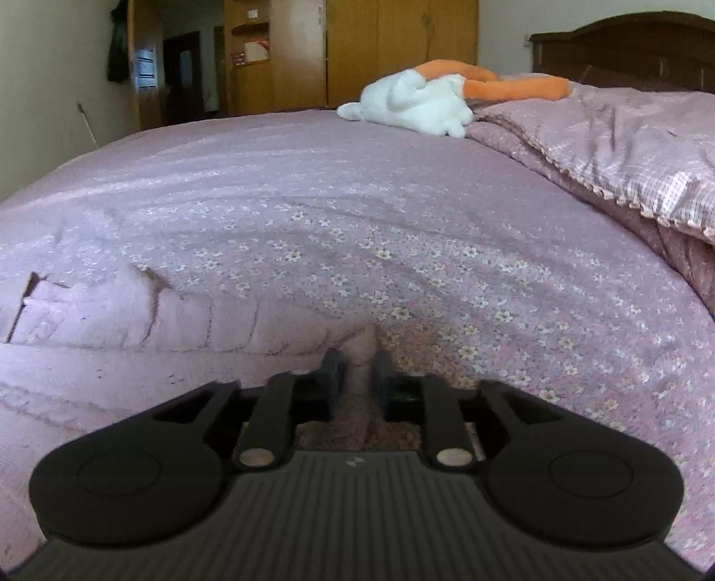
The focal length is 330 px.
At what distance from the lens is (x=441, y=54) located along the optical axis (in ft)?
7.142

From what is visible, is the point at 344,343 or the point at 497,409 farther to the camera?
the point at 344,343

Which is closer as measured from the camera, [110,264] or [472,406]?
[472,406]

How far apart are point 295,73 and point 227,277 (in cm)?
256.3

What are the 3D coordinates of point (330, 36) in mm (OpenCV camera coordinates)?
(-193, -1878, 2025)

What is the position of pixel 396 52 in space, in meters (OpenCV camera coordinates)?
(0.313, -1.811, 2.150)

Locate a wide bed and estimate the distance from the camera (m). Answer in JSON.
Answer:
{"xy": [313, 187], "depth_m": 0.391}

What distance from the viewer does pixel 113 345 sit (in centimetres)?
17.0

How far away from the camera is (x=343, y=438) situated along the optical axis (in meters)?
0.124

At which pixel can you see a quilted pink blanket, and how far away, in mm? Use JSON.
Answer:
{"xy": [626, 147], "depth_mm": 369}

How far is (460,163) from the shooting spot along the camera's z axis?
52.2 cm

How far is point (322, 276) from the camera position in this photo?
0.773ft

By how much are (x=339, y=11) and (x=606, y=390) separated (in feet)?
9.133

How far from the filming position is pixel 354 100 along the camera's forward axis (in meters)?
2.338

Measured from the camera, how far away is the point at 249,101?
2.399m

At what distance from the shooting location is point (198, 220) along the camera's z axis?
31.9 centimetres

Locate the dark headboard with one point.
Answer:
(626, 40)

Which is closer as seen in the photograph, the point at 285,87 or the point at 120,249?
the point at 120,249

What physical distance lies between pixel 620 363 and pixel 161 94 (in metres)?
3.636

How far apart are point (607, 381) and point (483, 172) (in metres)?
0.410
